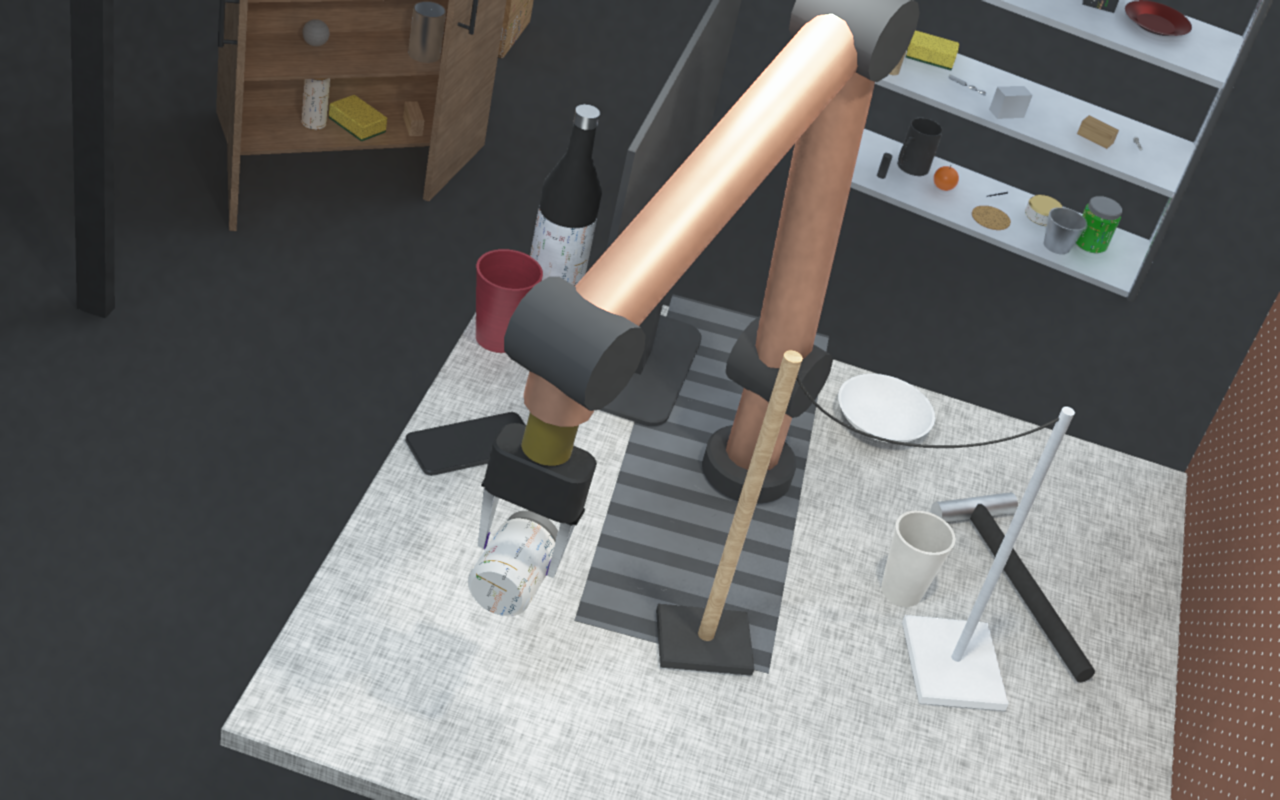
[INFO] distance from camera to the jar at [513, 564]: 1.7 m
[INFO] distance from camera to the bottle at [569, 205]: 2.2 m
[INFO] distance from camera to the phone at [457, 443]: 2.1 m
[INFO] distance from camera to the cup at [915, 556]: 2.0 m
